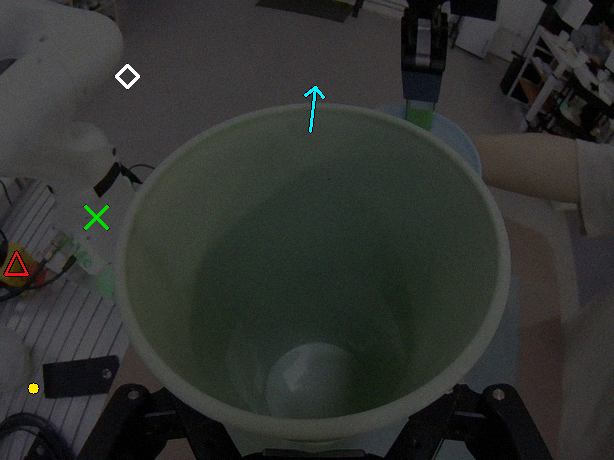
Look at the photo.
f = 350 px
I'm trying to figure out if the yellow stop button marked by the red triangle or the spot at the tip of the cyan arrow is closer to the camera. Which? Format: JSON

{"value": "yellow stop button marked by the red triangle"}

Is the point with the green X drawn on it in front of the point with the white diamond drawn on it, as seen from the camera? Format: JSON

{"value": true}

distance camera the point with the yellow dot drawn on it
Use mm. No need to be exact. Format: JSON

{"value_mm": 410}

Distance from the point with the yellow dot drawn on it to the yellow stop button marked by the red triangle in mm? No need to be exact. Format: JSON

{"value_mm": 220}

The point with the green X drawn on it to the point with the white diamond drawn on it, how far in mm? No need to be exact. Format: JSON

{"value_mm": 2137}

